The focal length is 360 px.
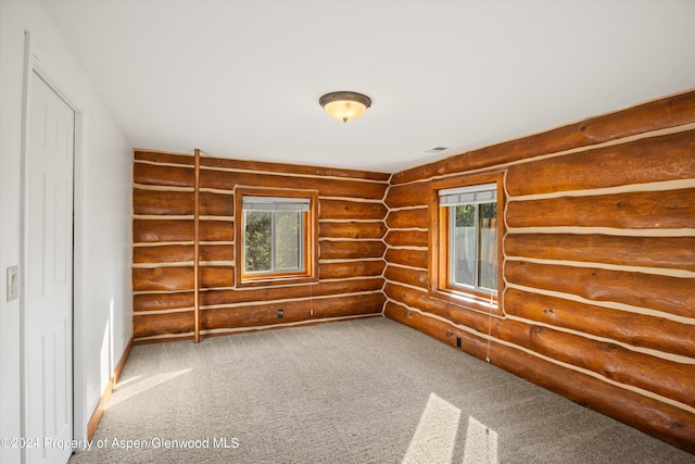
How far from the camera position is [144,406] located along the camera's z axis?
2.95m

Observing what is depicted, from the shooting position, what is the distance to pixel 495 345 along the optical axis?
386 centimetres

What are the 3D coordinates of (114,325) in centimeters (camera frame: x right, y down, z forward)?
(-219, 88, 335)

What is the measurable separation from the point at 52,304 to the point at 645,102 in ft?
13.4

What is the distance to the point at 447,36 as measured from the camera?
1.83 metres

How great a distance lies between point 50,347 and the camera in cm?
195

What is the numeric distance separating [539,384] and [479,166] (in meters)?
2.33

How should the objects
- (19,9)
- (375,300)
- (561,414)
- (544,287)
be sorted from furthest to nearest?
(375,300) > (544,287) > (561,414) > (19,9)

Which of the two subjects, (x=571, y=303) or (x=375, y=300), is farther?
(x=375, y=300)

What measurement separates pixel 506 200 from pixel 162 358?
4158 millimetres

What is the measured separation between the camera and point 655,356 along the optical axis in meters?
2.55

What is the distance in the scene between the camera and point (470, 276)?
4492mm

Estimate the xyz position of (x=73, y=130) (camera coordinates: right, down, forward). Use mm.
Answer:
(-1738, -640, 2258)

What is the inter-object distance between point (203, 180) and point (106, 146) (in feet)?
5.63

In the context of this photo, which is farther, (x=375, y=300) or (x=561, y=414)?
(x=375, y=300)

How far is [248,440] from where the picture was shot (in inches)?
98.0

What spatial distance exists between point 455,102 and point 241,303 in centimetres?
373

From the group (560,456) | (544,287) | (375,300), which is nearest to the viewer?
(560,456)

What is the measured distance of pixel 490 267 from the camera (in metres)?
4.17

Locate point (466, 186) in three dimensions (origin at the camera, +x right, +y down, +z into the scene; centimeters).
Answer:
(145, -56, 436)

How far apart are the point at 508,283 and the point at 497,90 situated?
2.06 meters

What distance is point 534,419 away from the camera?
109 inches

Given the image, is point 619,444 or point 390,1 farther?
point 619,444
